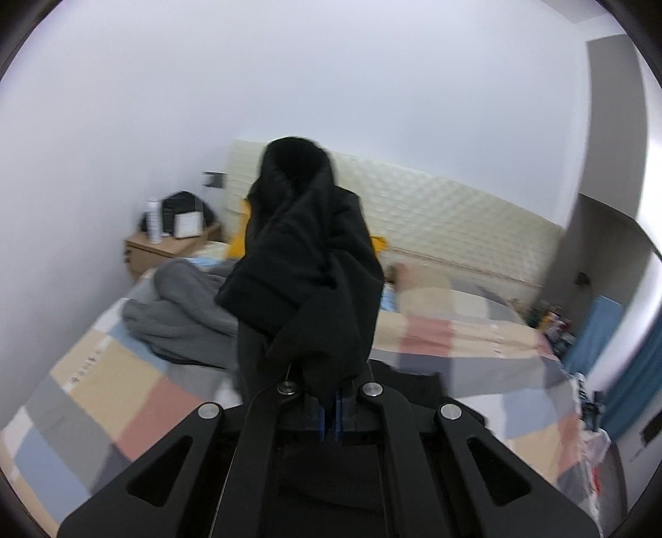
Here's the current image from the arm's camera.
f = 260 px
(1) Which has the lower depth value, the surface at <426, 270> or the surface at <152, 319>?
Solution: surface at <152, 319>
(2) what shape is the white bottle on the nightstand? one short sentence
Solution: It's a tall, narrow cylinder.
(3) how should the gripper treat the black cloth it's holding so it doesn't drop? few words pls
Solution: keep a firm, steady grip
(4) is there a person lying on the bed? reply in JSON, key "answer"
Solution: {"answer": "no"}
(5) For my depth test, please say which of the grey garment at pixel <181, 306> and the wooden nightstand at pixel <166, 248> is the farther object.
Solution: wooden nightstand
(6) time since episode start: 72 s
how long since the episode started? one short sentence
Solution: It has been 72 s since the episode started.
